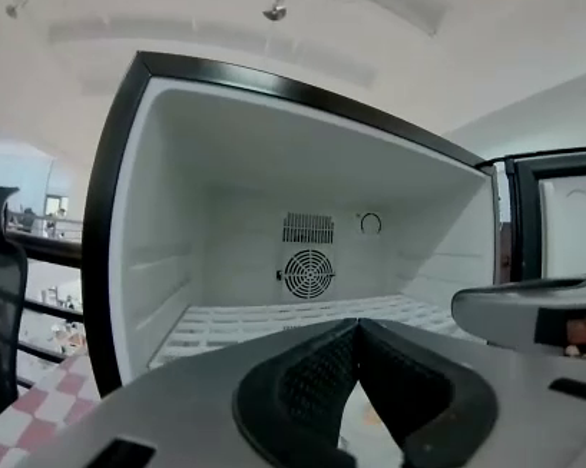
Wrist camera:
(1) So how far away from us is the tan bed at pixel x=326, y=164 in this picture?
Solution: I don't see a tan bed.
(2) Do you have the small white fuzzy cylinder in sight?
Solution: No
